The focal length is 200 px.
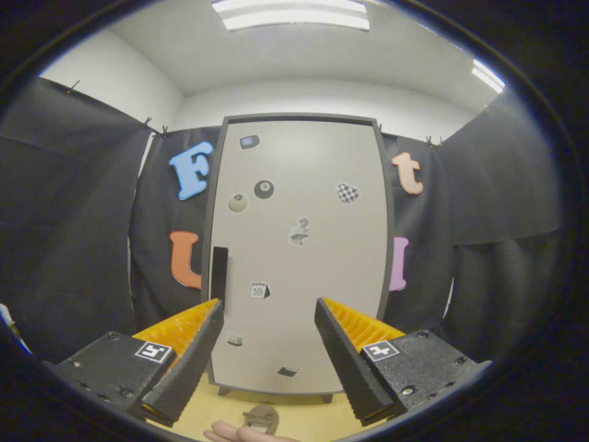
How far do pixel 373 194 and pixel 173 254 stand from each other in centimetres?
108.4

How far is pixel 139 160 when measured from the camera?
1.058m

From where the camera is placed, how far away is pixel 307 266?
0.375 m

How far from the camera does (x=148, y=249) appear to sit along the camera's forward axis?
1001 millimetres

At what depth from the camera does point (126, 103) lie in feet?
3.728

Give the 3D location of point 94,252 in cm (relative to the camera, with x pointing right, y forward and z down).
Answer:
(-111.7, 69.3, 19.4)

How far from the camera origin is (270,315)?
1.191ft

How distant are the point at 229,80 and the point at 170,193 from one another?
2.069m

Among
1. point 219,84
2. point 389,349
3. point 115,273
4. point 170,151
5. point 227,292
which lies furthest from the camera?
point 219,84

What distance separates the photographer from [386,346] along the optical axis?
72mm

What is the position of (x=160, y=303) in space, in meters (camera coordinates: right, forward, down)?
(-0.806, 0.934, 0.585)

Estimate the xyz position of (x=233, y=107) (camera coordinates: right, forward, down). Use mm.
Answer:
(-647, 1917, -1531)

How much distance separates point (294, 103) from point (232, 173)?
1968 mm

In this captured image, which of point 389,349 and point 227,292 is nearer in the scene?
point 389,349

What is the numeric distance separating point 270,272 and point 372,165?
1.098ft

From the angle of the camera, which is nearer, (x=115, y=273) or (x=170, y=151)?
(x=115, y=273)

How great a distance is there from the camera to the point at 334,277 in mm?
369

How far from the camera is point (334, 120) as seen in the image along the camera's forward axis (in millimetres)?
427

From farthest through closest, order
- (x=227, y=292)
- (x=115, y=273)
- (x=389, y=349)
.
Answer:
1. (x=115, y=273)
2. (x=227, y=292)
3. (x=389, y=349)

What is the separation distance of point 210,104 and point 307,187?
2.486m

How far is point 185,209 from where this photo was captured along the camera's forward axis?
1058mm

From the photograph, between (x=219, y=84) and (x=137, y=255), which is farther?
(x=219, y=84)

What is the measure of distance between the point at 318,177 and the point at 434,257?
951mm
